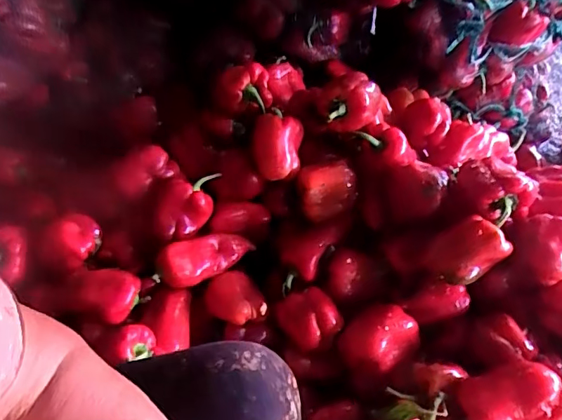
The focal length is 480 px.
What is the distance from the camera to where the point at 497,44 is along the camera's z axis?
3.217 ft

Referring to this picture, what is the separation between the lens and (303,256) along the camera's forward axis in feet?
2.596

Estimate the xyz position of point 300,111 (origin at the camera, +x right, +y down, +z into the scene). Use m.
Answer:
(0.037, -0.186, 0.906)

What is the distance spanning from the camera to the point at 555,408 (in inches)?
23.12

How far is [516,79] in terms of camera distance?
107.5cm

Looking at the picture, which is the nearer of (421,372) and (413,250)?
(421,372)

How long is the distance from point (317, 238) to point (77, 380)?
53.7 cm

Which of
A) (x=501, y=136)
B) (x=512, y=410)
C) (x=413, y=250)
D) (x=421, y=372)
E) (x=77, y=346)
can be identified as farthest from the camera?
(x=501, y=136)

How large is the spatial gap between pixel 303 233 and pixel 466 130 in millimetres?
361

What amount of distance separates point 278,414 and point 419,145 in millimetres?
677

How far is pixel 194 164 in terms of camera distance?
34.97 inches

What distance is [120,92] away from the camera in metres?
0.933

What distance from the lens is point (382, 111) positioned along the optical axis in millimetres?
862

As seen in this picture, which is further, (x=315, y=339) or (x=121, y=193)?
(x=121, y=193)

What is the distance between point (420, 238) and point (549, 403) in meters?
0.266

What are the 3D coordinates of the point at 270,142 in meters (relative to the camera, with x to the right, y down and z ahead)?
(-0.016, -0.107, 0.762)

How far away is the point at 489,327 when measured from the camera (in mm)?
703

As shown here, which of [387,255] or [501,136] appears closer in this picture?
[387,255]

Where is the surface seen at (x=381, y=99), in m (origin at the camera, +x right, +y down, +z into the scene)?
(0.179, -0.197, 0.849)

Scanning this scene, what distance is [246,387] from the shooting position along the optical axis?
33.0cm

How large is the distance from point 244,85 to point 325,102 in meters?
0.174

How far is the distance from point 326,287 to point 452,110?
579 mm

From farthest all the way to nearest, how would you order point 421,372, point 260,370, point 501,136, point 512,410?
point 501,136 → point 421,372 → point 512,410 → point 260,370
